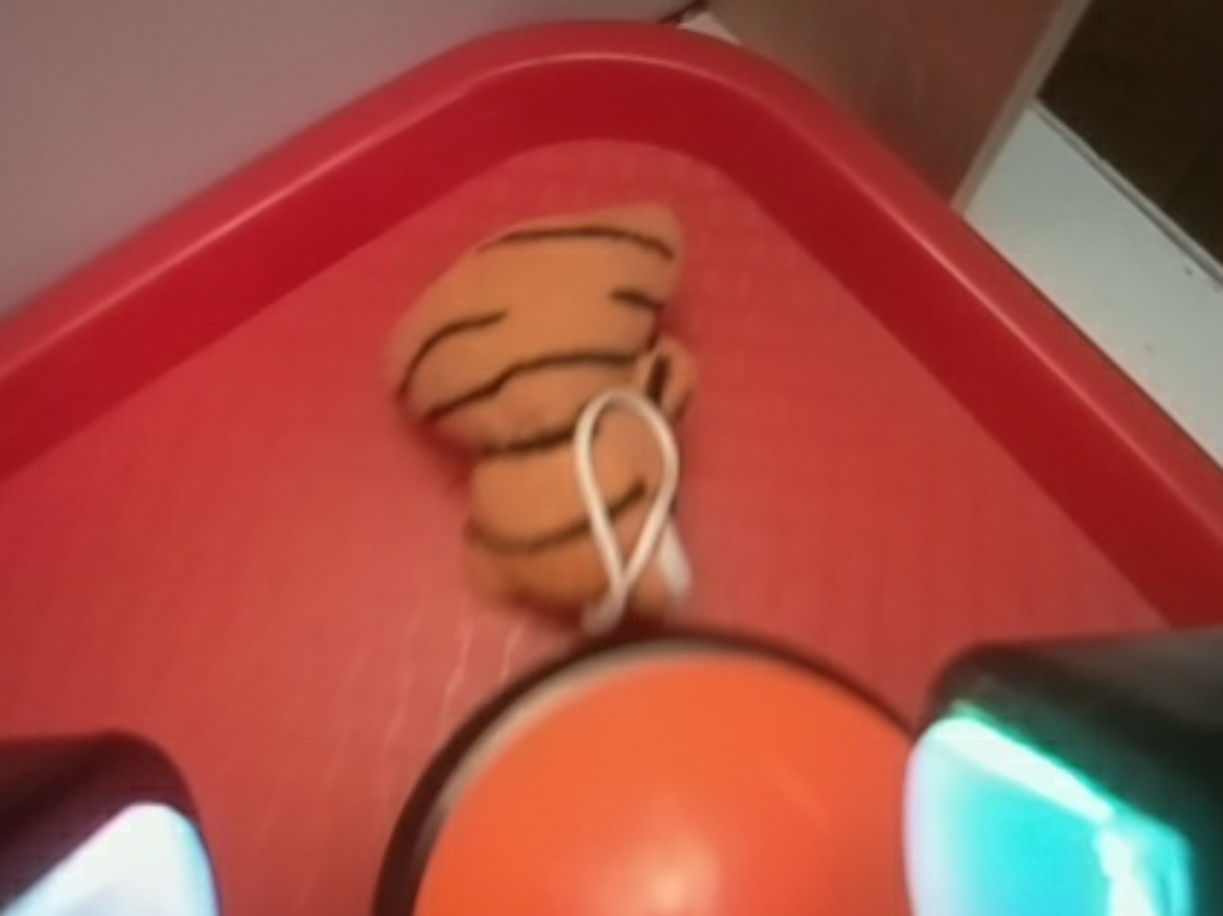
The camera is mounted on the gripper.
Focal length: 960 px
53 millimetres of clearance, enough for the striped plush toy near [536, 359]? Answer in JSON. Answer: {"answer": true}
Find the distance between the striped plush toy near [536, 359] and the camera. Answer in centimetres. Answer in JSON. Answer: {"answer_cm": 13.0}
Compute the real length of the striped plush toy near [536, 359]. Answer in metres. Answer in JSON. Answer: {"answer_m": 0.054}
